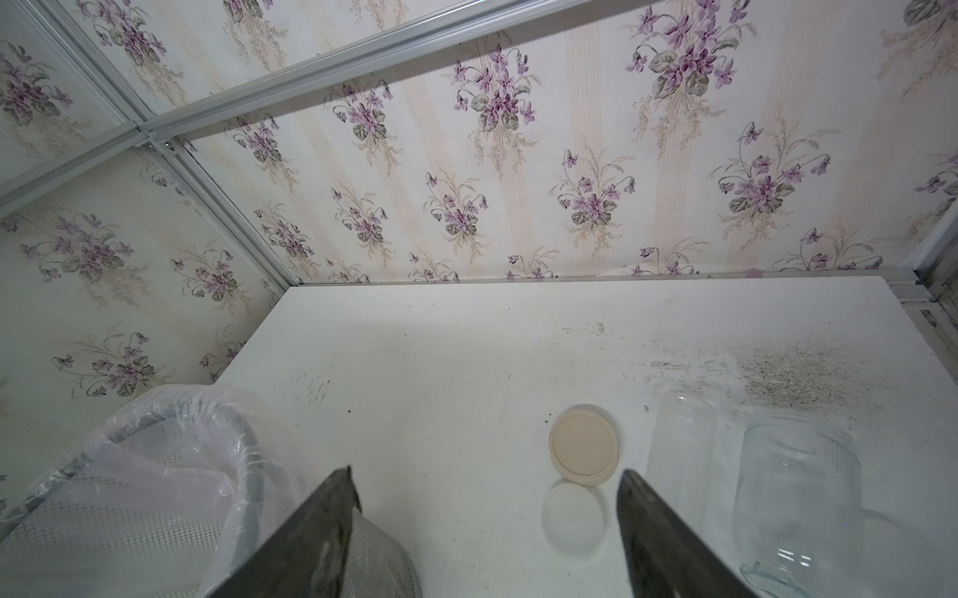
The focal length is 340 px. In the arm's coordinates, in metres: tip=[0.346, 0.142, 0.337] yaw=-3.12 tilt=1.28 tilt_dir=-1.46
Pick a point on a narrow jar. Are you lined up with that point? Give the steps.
Narrow jar: at (680, 455)
Going straight down, the gripper lands: below the picture
Error right in the picture ≈ 0.133 m
Error up in the picture ≈ 0.126 m
Picture right, in the arm's axes = (cos(yaw), sin(yaw)) = (cos(-3.12), sin(-3.12)) = (-1.000, -0.022)
Picture up, in the arm's axes = (-sin(yaw), cos(yaw)) = (0.022, -1.000)
Move = error right · picture right + error up · picture up = 0.133 · (-1.000, -0.022) + 0.126 · (0.022, -1.000) = (-0.130, -0.129) m
Goal = tip + move = (0.346, 0.142) + (-0.130, -0.129) = (0.216, 0.013) m
Distance to move = √((-0.130)² + (-0.129)²) = 0.183 m
Lined up (within 0.02 m)? 0.183 ≥ 0.02, so no
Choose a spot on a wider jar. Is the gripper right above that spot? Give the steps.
Wider jar: at (798, 497)
Going straight down, the gripper lands: below the picture
Error right in the picture ≈ 0.222 m
Error up in the picture ≈ 0.079 m
Picture right, in the arm's axes = (cos(yaw), sin(yaw)) = (cos(-3.12), sin(-3.12)) = (-1.000, -0.022)
Picture up, in the arm's axes = (-sin(yaw), cos(yaw)) = (0.022, -1.000)
Move = error right · picture right + error up · picture up = 0.222 · (-1.000, -0.022) + 0.079 · (0.022, -1.000) = (-0.220, -0.084) m
Goal = tip + move = (0.346, 0.142) + (-0.220, -0.084) = (0.126, 0.058) m
Distance to move = √((-0.220)² + (-0.084)²) = 0.235 m
Lined up (within 0.02 m)? 0.235 ≥ 0.02, so no
